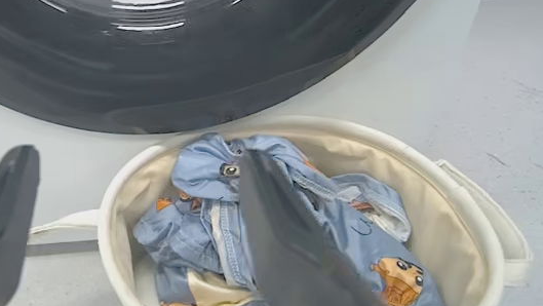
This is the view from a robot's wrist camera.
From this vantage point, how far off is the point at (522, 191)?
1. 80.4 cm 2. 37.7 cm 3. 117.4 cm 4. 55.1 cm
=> 1. 80.4 cm
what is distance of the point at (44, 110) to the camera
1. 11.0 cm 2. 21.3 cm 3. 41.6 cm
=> 3. 41.6 cm
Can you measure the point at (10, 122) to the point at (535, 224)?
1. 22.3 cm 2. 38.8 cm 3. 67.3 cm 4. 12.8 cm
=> 3. 67.3 cm
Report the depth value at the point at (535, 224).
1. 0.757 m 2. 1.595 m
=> 1. 0.757 m
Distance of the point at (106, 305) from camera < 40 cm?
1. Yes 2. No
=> 2. No
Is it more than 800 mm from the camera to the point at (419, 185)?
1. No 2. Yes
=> 1. No
